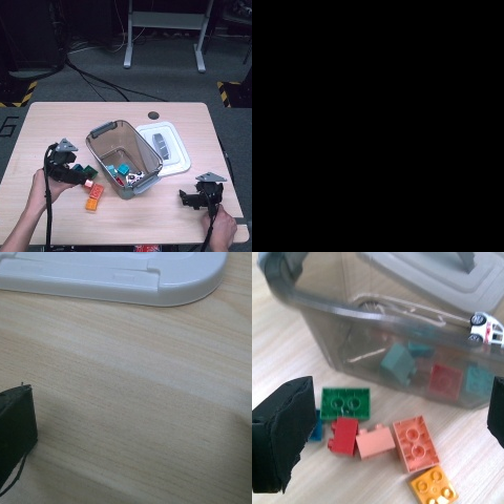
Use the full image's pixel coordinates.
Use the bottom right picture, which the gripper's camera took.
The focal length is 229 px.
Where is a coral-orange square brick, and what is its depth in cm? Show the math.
Pixel: (415, 442)
Edge pixels: (407, 419), (422, 468)
Size in the image = √((422 - 407)² + (468 - 419)²) = 51 px
True size ≈ 4.7 cm
Depth = focal length × true size / size in the image = 229 × 4.7 / 51 = 21.1 cm
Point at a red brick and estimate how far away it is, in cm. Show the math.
Pixel: (342, 436)
Edge pixels: (340, 453), (346, 418)
Size in the image = √((346 - 340)² + (453 - 418)²) = 36 px
True size ≈ 3.1 cm
Depth = focal length × true size / size in the image = 229 × 3.1 / 36 = 19.7 cm
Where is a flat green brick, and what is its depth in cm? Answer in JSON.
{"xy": [346, 403], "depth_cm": 23.1}
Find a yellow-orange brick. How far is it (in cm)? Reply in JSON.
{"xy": [433, 486], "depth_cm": 20.3}
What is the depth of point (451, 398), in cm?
23.3
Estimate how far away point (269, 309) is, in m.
0.296
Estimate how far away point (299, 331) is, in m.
0.285
